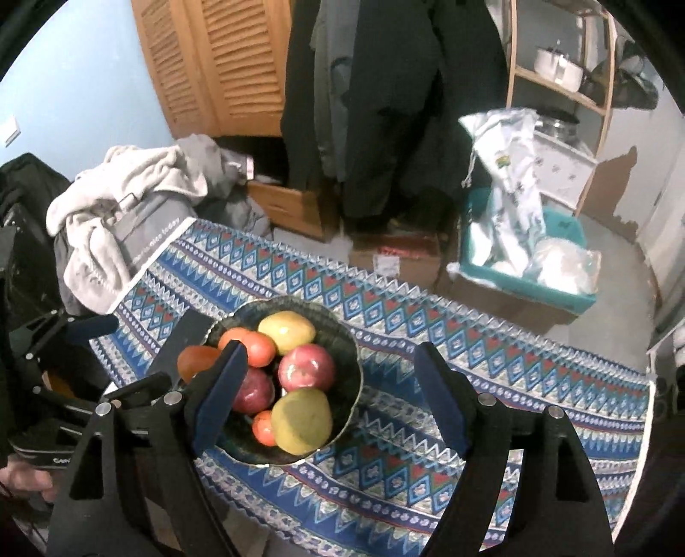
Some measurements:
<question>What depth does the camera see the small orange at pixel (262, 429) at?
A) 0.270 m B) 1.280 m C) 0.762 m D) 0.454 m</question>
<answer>A</answer>
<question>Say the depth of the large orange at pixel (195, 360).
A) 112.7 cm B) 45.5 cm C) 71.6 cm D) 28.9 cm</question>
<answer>D</answer>
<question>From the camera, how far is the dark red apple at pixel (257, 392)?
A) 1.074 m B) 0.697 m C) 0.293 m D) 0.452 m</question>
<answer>C</answer>
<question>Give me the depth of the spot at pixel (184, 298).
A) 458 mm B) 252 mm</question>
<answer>A</answer>
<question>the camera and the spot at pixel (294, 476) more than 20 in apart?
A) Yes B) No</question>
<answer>B</answer>
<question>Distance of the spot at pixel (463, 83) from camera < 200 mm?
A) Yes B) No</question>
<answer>B</answer>
